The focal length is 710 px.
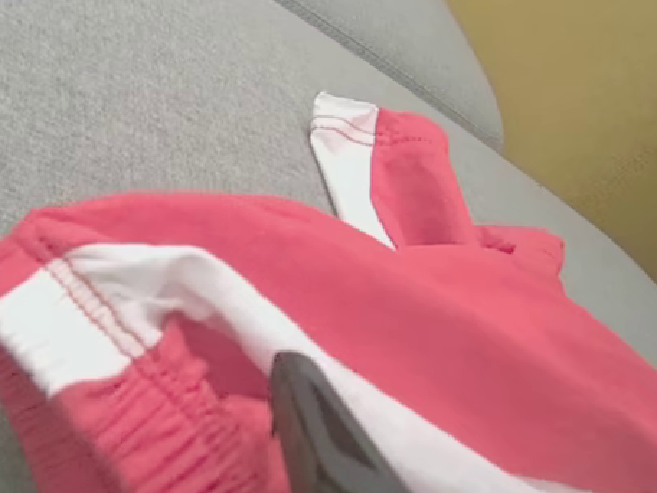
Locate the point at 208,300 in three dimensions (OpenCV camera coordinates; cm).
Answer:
(-2.0, 0.9, 11.7)

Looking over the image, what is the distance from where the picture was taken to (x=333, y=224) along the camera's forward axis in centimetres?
18.0

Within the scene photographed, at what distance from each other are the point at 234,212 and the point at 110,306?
0.047 meters

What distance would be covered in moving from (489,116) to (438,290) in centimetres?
68.3

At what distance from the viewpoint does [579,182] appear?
85.0 centimetres

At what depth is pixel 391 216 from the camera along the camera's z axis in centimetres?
29.3

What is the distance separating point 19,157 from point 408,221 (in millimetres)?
160

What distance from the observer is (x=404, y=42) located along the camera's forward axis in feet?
2.390

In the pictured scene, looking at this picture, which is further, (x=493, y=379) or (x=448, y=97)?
(x=448, y=97)

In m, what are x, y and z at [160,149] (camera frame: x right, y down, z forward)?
(-0.053, -0.032, 0.225)

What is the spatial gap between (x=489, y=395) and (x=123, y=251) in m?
0.105

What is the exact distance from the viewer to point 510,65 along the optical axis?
95.2cm

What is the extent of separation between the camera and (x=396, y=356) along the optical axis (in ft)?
0.555

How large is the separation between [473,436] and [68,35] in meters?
0.173

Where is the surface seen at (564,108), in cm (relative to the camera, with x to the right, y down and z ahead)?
(24.5, -14.6, 87.6)

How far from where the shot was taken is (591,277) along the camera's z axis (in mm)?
518

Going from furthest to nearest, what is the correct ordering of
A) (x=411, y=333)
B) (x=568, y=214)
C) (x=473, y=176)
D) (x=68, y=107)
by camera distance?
(x=568, y=214) → (x=473, y=176) → (x=68, y=107) → (x=411, y=333)

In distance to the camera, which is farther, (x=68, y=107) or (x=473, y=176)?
(x=473, y=176)

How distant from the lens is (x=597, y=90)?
859 millimetres

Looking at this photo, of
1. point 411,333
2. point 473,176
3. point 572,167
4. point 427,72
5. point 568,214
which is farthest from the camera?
point 572,167

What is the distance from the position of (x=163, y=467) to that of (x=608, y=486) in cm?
14.7

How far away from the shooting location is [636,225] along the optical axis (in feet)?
2.828
